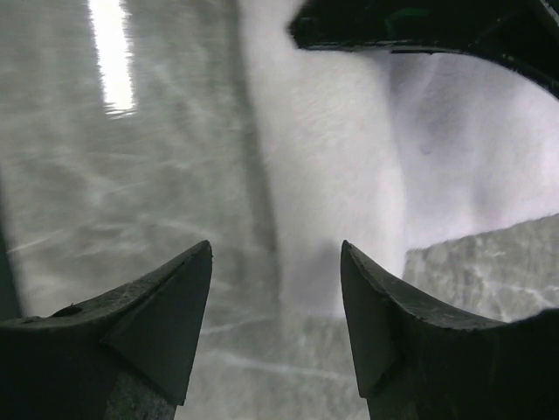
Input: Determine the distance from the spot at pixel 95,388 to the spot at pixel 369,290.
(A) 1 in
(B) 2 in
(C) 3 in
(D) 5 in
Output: C
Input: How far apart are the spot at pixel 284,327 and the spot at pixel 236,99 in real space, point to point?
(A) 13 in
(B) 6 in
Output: B
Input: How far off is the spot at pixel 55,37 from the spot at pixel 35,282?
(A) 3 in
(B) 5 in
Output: B
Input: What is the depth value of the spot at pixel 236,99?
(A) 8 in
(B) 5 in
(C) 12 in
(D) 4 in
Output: A
